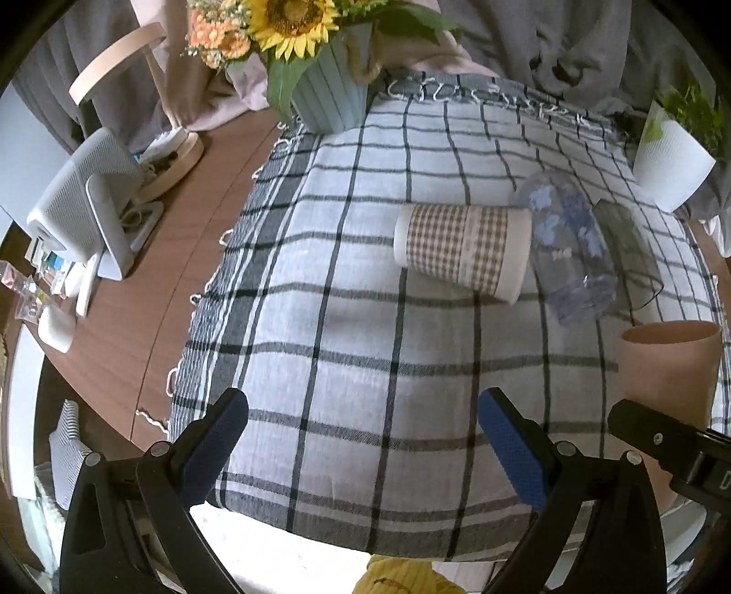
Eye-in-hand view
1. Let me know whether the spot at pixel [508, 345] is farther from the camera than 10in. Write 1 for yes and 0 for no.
0
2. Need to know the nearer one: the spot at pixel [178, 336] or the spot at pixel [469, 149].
the spot at pixel [178, 336]
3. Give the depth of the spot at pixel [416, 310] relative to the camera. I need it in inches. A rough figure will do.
approx. 8in
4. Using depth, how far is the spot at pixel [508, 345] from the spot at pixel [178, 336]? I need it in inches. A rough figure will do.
approx. 12in
